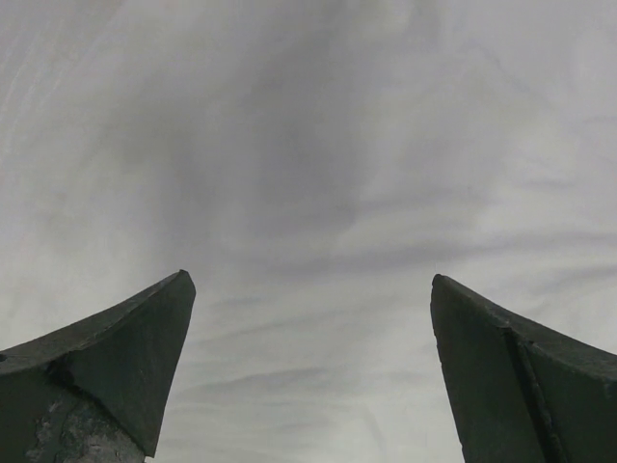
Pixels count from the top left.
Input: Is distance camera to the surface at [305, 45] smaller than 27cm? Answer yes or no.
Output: yes
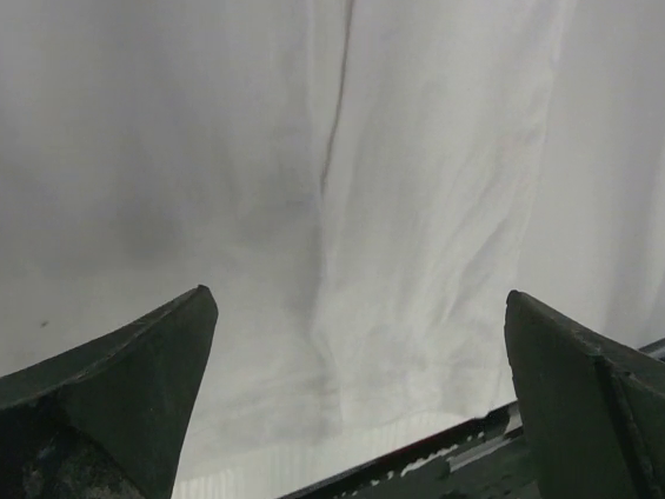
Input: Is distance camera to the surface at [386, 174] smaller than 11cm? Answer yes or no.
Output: no
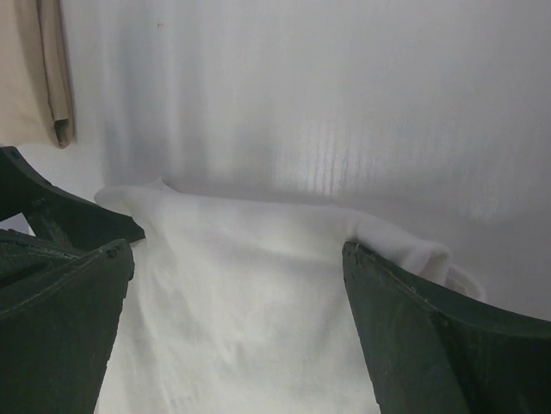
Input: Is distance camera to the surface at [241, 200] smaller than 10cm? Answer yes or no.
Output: no
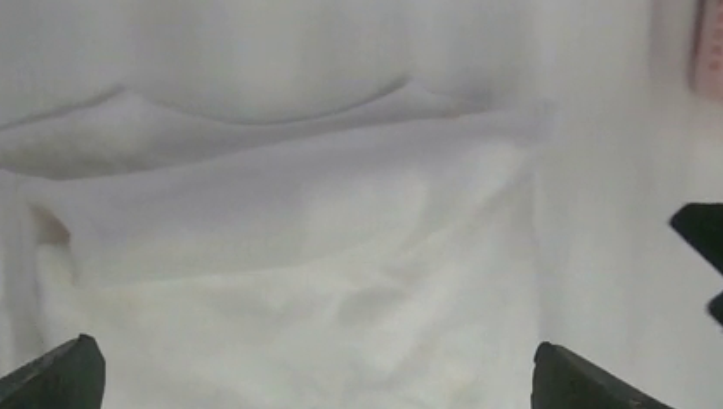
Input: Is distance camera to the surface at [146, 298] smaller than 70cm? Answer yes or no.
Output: yes
